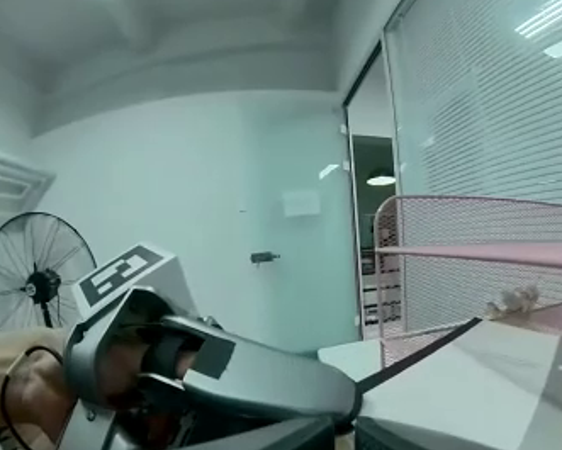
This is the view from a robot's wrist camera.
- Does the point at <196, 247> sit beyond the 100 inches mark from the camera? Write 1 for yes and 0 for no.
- 0
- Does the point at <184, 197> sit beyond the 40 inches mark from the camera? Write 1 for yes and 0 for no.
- 1
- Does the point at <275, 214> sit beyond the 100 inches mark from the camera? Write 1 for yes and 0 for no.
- 0
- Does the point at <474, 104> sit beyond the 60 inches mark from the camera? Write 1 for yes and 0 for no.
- 0
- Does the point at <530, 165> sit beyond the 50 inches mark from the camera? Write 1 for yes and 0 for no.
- 0
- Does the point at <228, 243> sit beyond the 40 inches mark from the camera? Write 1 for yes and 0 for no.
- 1
